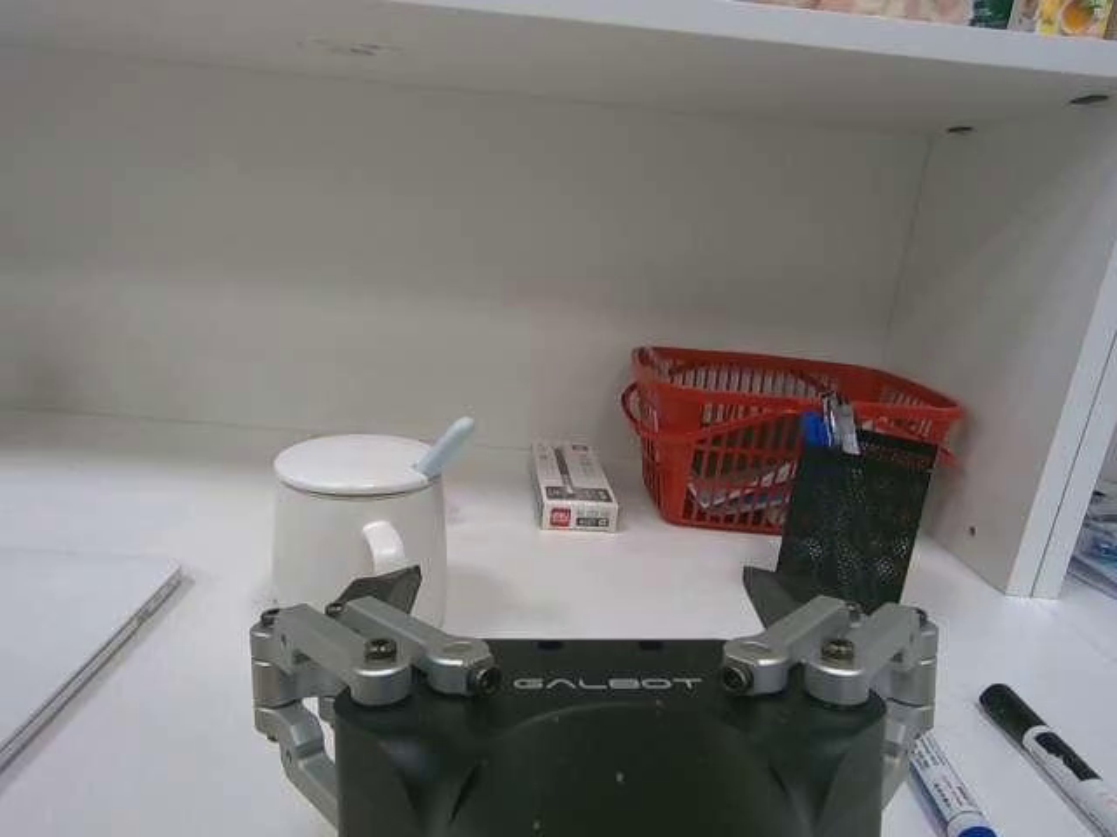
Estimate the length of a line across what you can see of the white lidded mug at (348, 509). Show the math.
Real size ~ 8.0 cm
Edges: (275, 501), (445, 521)
Size in the image = sqrt((445 - 275)**2 + (521 - 501)**2) = 171 px
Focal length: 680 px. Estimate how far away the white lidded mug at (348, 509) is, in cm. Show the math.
Distance from the camera = focal length * real size / size in the image = 680 * 8.0 / 171 = 31.8 cm
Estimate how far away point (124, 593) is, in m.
0.34
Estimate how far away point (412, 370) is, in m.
0.64
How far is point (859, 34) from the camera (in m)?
0.36
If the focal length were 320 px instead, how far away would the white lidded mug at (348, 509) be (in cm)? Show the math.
Distance from the camera = focal length * real size / size in the image = 320 * 8.0 / 171 = 15.0 cm
